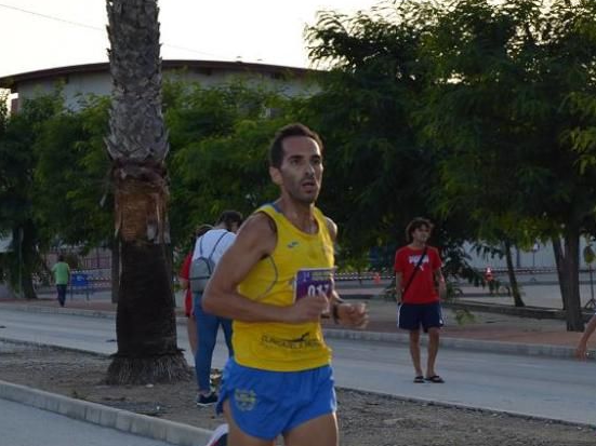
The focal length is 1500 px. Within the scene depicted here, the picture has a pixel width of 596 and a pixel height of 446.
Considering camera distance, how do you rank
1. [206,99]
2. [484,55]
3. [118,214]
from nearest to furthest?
1. [118,214]
2. [484,55]
3. [206,99]

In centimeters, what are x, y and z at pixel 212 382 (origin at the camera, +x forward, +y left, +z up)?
(1533, 88, -165)

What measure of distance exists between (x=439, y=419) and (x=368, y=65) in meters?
20.6

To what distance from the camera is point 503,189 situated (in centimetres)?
2709

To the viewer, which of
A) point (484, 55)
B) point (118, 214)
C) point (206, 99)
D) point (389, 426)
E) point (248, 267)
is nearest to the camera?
point (248, 267)

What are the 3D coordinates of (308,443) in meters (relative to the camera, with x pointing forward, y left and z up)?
(5.50, -0.04, -0.81)

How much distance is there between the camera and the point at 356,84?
31990 mm

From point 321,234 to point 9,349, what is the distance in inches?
705

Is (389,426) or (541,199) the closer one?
(389,426)

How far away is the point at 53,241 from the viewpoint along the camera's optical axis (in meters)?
57.3

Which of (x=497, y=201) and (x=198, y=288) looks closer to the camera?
(x=198, y=288)

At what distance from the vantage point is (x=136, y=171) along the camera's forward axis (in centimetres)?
1601

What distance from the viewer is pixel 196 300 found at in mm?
14112

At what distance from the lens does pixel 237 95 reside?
46103 millimetres

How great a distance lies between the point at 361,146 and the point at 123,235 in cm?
1532

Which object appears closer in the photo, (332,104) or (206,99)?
(332,104)

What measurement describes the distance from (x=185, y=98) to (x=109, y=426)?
115 feet

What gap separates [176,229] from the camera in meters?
44.6

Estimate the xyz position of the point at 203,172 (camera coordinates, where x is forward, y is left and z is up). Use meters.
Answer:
(37.74, 2.37, 1.28)

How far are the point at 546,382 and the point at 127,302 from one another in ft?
17.1

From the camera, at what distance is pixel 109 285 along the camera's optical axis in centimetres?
7323

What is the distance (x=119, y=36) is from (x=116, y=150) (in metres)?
1.25

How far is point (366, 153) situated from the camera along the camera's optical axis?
101ft
